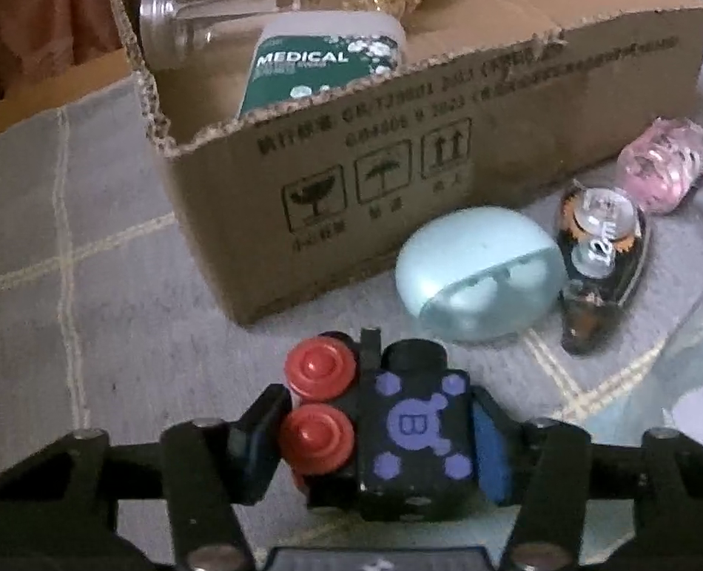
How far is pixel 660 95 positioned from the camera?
216 millimetres

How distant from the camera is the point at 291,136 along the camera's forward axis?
0.15m

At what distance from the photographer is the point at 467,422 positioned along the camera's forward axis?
129 mm

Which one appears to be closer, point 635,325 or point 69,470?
point 69,470

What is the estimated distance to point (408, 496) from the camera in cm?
12.0

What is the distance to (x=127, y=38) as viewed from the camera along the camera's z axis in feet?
0.66

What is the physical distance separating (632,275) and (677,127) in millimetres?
86

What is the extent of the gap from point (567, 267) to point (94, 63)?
352 millimetres

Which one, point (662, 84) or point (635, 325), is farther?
point (662, 84)

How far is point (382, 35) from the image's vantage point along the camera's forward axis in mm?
206

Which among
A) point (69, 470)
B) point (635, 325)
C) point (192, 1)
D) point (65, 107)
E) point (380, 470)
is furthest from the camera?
point (65, 107)

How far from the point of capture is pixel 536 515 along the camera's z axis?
0.07 metres

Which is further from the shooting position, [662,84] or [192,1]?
[192,1]

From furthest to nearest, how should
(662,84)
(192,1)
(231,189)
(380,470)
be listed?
(192,1)
(662,84)
(231,189)
(380,470)

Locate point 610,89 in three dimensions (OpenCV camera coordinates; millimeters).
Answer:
(105, -80, 197)

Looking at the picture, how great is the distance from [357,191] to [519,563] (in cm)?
13.2

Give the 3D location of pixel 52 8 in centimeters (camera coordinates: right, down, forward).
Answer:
(-45.7, -41.0, 66.6)

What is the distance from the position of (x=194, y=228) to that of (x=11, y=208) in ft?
0.54

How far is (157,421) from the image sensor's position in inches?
6.76

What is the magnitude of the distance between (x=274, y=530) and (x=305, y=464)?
0.04m

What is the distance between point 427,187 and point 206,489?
0.14m

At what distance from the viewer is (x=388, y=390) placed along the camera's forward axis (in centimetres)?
13.6

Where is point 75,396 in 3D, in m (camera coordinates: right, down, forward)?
(-0.099, 0.040, 0.178)
